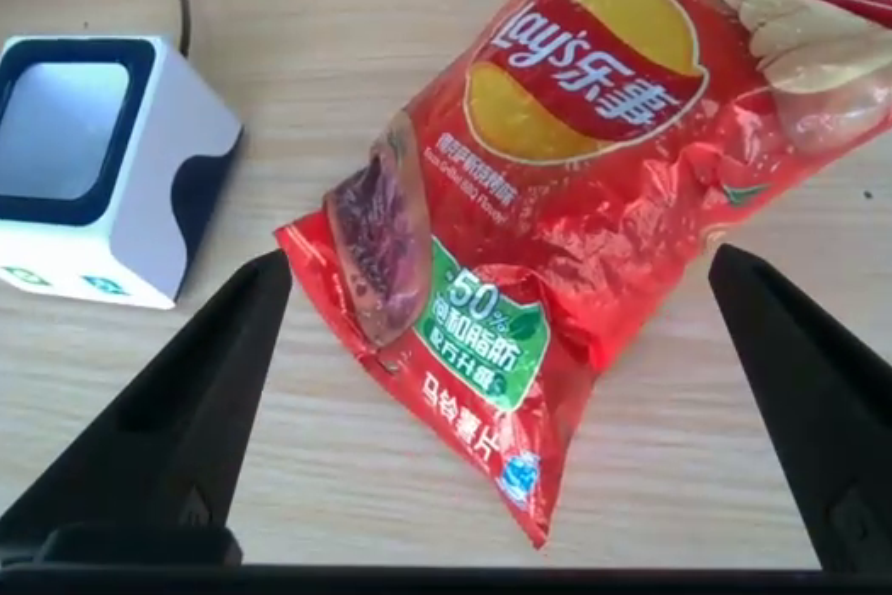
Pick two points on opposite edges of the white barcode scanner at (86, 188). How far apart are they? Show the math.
Physical span ≈ 13.6 cm
Edges: (46, 292), (145, 37)
Span in the image = √((145 − 46)² + (292 − 37)²) = 274 px
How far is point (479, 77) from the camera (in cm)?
19.6
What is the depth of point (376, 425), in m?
0.240
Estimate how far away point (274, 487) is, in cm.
23.9
